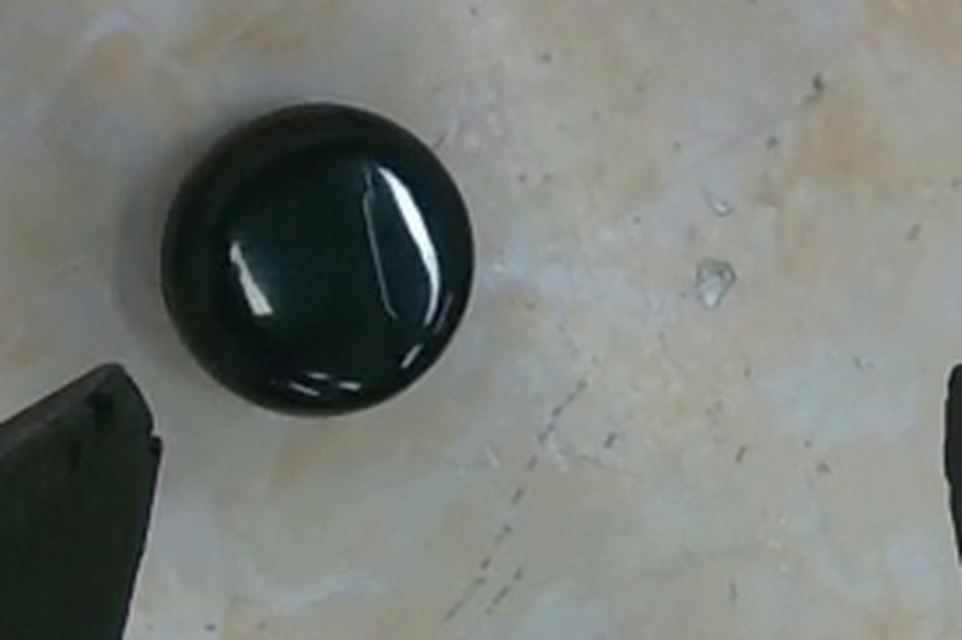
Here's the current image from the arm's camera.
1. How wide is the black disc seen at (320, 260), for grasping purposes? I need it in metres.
0.047 m
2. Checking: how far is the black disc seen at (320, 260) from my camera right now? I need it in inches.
8.2 in
